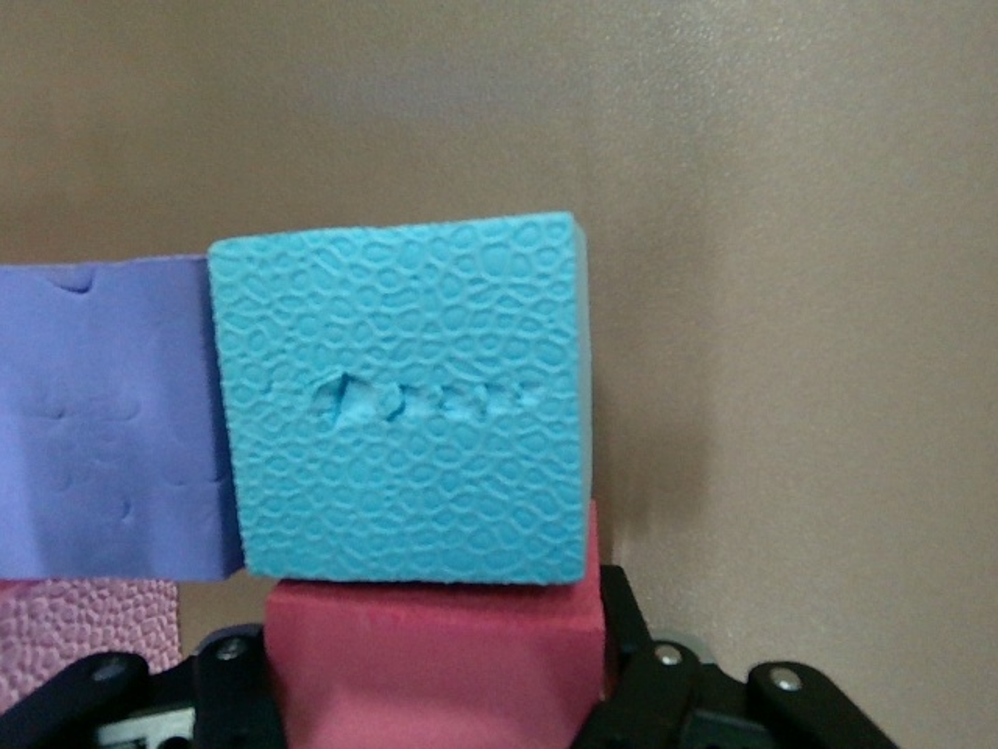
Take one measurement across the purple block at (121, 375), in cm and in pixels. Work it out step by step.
Real span ≈ 5.7 cm
Edges: (121, 262), (121, 578)
Span in the image = 578 − 262 = 316 px
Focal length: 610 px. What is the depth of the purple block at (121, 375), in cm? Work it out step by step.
Depth = focal length × real span ÷ span in the image = 610 × 5.7 ÷ 316 = 11.0 cm
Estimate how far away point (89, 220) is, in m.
0.164
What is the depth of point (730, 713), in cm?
10.3
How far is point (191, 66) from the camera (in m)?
0.154
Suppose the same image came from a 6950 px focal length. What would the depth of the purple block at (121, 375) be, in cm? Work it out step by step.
Depth = focal length × real span ÷ span in the image = 6950 × 5.7 ÷ 316 = 125.4 cm
